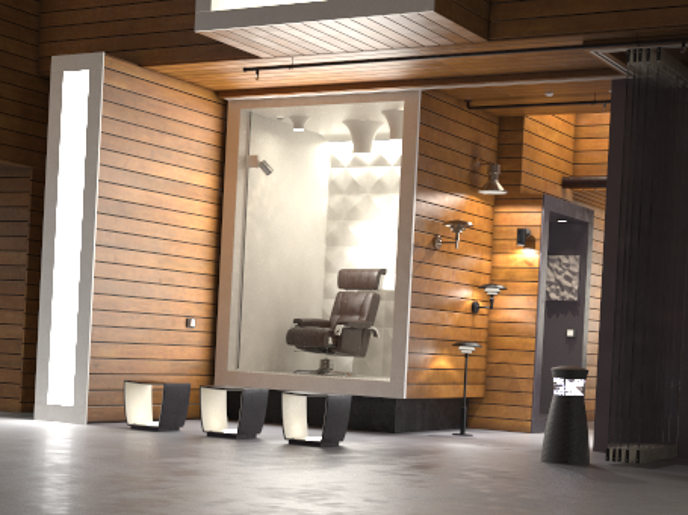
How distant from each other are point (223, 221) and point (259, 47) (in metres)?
2.43

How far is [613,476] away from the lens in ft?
28.1

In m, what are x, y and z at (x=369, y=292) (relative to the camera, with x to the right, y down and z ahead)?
(0.25, 0.35, 13.18)

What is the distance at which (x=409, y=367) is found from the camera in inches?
458

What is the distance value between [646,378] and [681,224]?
1360mm

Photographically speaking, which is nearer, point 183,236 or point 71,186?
point 71,186

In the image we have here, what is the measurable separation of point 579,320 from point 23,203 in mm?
5759

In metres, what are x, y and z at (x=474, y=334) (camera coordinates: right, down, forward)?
(1.25, 0.74, 12.80)

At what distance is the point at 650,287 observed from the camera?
31.4 feet

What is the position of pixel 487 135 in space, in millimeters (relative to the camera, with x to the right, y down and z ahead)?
(1384, -1173, 12991)

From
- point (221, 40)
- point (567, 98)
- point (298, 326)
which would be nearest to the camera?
point (221, 40)

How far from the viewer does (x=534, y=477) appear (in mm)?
8202

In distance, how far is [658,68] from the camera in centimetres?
961

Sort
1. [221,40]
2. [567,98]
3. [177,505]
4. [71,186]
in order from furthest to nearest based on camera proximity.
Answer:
1. [567,98]
2. [71,186]
3. [221,40]
4. [177,505]

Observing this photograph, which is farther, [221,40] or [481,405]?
[481,405]

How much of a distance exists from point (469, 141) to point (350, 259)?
1969 mm

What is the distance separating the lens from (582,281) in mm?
13987

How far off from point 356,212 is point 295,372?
1.93m

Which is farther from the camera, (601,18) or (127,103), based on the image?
(127,103)

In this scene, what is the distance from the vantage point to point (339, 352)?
504 inches

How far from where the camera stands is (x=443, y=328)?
40.1ft

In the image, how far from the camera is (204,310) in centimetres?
1249

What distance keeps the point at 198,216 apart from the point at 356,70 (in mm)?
2153
